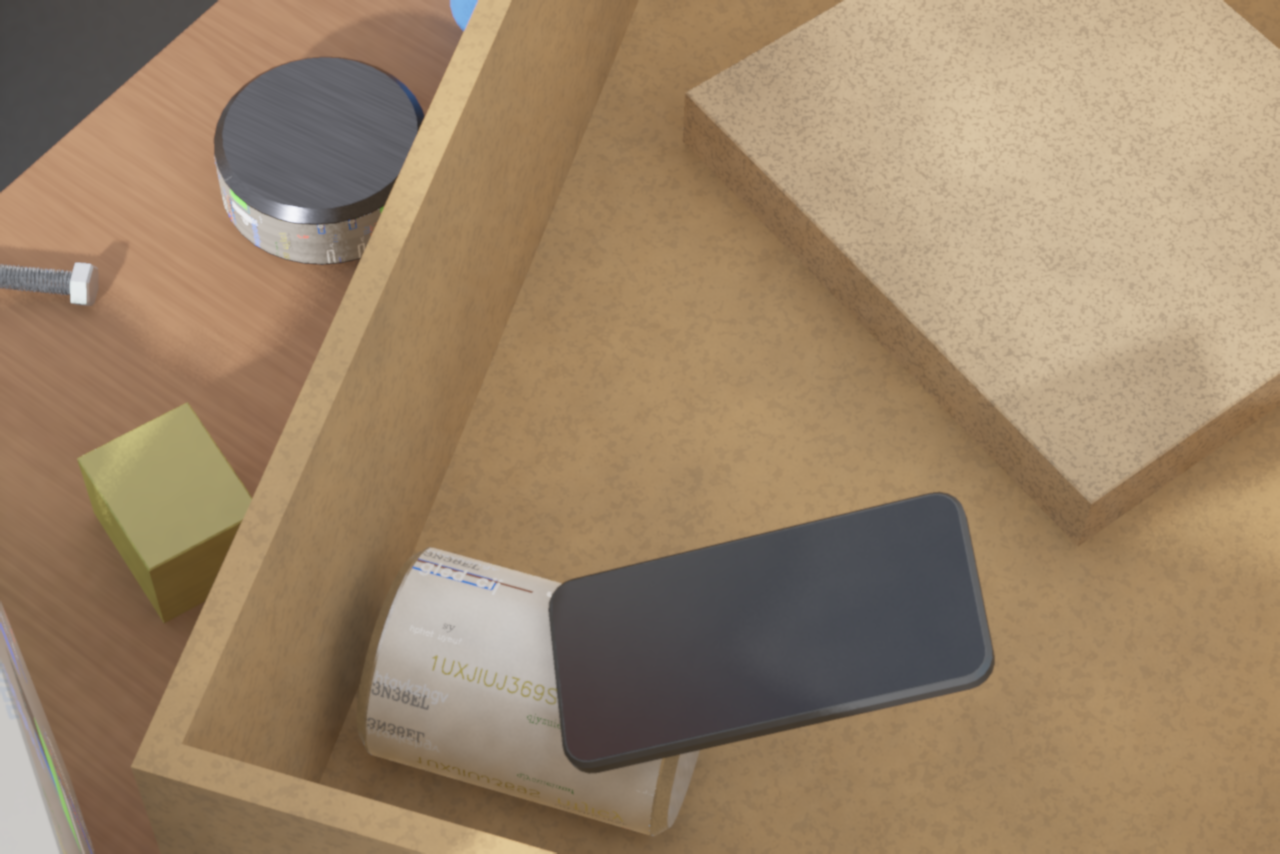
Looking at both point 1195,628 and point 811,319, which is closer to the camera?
point 1195,628

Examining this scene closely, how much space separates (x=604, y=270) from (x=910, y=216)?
0.404 ft

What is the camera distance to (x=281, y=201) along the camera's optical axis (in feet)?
3.320

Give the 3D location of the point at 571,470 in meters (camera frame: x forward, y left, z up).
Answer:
(0.985, 0.026, -0.016)

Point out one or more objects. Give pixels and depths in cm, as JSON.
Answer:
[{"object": "phone", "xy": [769, 633], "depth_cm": 83.4}, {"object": "can", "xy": [491, 695], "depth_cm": 85.9}]

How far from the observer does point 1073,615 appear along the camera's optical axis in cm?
95.5

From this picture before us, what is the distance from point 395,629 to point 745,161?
270mm

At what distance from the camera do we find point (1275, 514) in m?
0.980

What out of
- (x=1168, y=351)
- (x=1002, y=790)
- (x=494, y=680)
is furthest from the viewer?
(x=1168, y=351)

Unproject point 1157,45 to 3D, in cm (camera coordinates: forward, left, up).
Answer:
(106.2, -21.1, 15.6)

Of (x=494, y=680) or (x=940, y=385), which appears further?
(x=940, y=385)

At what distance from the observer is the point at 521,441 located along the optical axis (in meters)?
0.992

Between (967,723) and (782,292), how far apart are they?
198 millimetres

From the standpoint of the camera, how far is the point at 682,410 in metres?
1.001

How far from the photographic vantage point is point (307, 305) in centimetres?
102.8

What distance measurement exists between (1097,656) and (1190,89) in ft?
0.817

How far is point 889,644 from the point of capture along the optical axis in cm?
82.0

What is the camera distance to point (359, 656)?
92.3 cm
